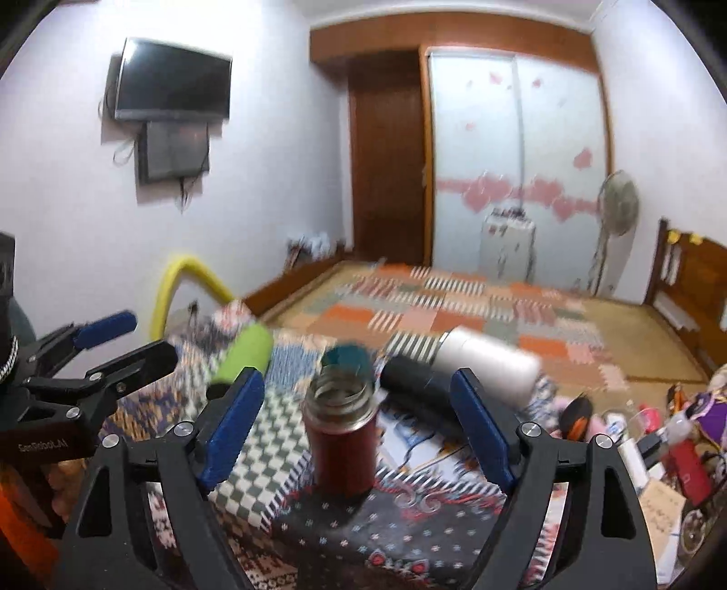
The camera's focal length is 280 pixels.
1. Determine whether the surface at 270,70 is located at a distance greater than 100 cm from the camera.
yes
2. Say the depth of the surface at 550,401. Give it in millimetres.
roughly 319 mm
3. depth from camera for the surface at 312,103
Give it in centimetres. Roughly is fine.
roughly 207 cm
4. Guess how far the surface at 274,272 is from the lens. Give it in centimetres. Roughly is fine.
roughly 204 cm
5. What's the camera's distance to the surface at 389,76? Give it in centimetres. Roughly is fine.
roughly 222 cm
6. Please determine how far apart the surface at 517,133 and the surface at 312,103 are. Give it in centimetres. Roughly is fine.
roughly 176 cm
